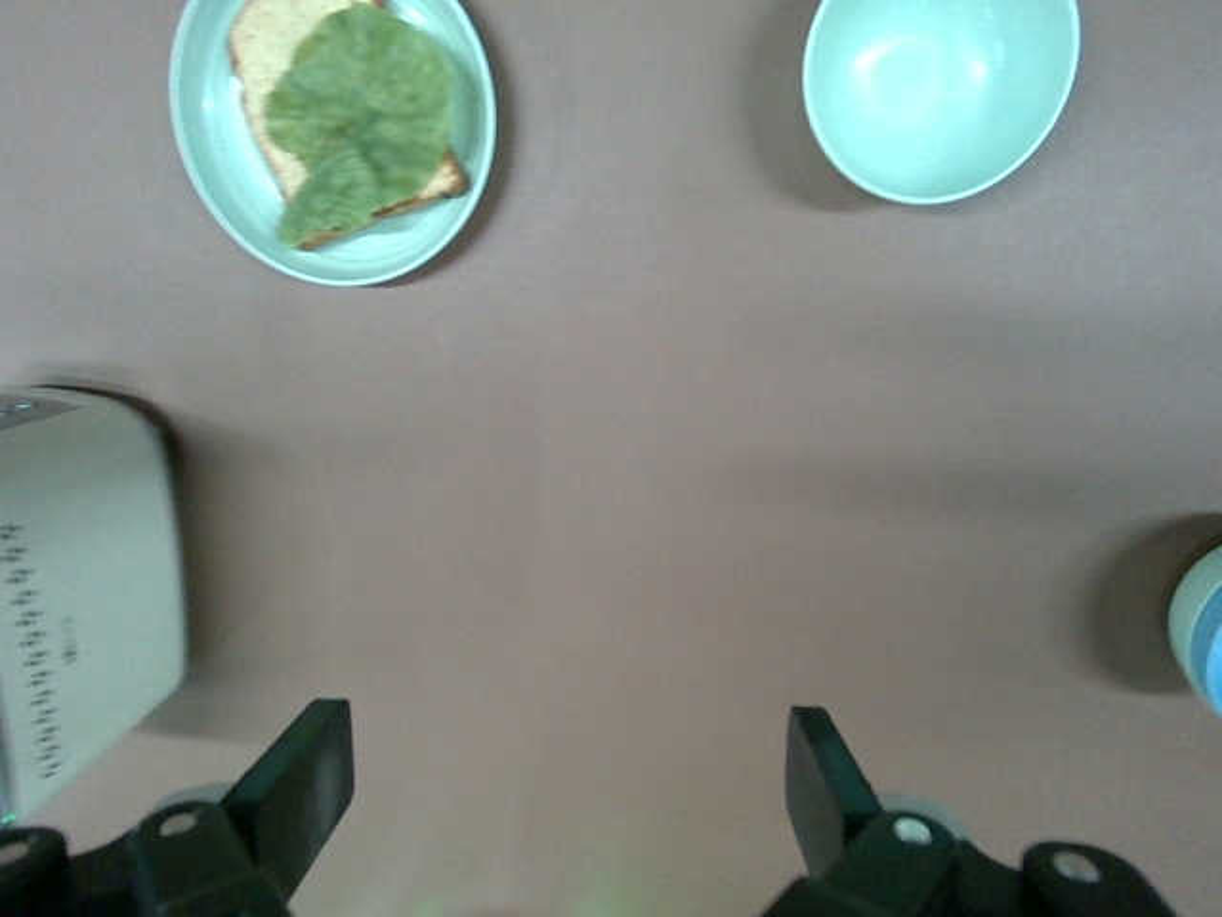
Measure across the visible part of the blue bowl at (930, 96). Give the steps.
Actual size ~ 13.3 cm
Edges: (804, 102), (1064, 102)
Size in the image = 1064 - 804 = 260 px
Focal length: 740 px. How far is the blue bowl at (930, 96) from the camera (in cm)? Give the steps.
Distance from the camera = focal length * actual size / size in the image = 740 * 13.3 / 260 = 37.9 cm
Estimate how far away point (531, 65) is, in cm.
44.2
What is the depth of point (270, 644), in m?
0.579
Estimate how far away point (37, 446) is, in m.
0.436
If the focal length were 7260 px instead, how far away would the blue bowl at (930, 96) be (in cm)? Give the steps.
Distance from the camera = focal length * actual size / size in the image = 7260 * 13.3 / 260 = 371.4 cm
